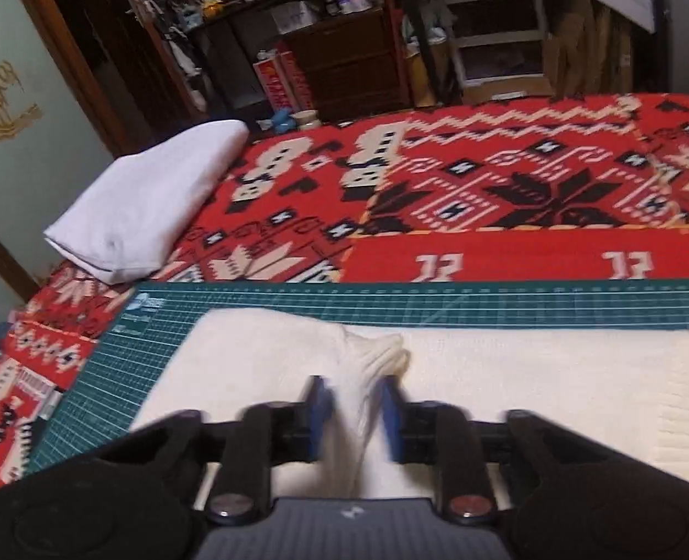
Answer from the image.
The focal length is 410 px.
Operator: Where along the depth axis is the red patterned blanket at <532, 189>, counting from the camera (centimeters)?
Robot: 26.1 centimetres
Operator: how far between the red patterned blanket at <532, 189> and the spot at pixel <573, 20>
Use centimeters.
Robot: 145.8 centimetres
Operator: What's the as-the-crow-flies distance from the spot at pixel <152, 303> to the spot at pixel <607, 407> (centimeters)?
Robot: 32.9 centimetres
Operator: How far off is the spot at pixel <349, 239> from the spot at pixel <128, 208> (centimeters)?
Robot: 28.7 centimetres
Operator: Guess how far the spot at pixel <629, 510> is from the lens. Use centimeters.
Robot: 4.4 centimetres
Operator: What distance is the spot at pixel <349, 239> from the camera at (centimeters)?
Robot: 29.3 centimetres
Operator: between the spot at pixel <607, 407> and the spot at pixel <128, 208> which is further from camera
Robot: the spot at pixel <128, 208>
